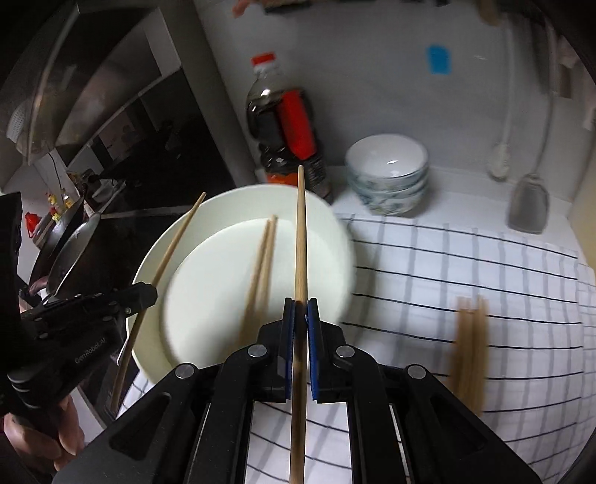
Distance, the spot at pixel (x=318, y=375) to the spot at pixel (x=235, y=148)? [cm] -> About 41.0 centimetres
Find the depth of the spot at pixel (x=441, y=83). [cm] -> About 21.3 centimetres
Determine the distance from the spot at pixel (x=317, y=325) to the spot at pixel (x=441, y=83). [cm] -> About 36.1 centimetres
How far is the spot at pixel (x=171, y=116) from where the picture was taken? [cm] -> About 29.5 centimetres
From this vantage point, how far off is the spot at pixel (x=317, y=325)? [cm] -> About 9.4 centimetres
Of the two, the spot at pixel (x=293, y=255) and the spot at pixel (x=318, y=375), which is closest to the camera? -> The spot at pixel (x=318, y=375)
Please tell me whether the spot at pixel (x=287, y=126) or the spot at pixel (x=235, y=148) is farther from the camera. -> The spot at pixel (x=235, y=148)
